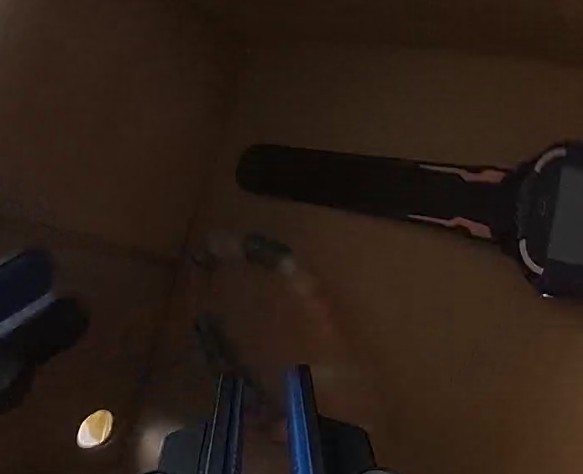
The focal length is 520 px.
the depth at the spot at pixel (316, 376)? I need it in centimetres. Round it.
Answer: 18 cm.
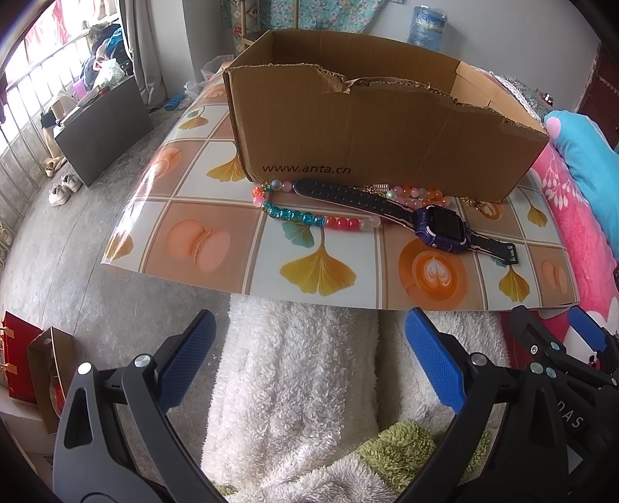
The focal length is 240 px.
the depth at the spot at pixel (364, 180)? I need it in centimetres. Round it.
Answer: 21 cm.
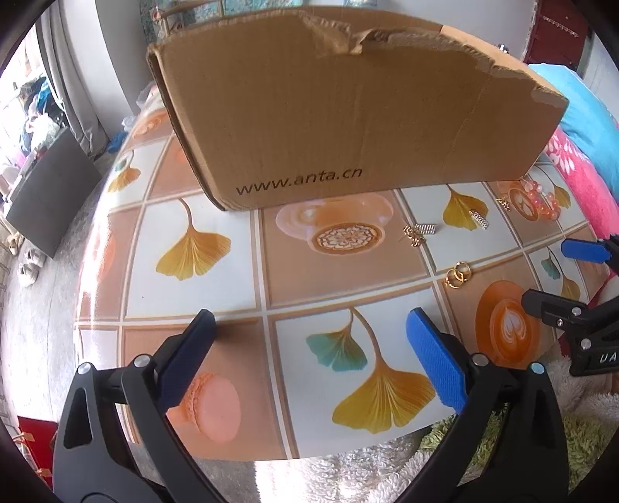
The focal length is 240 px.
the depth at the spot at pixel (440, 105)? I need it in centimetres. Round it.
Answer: 10 cm.
